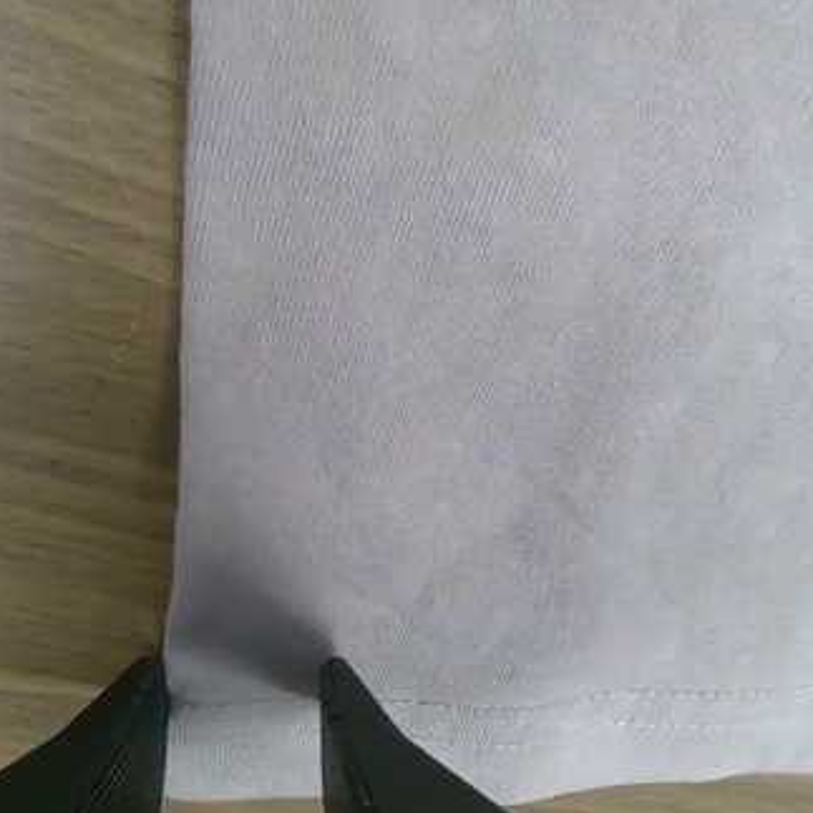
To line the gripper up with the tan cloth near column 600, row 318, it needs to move 4 cm to the right.
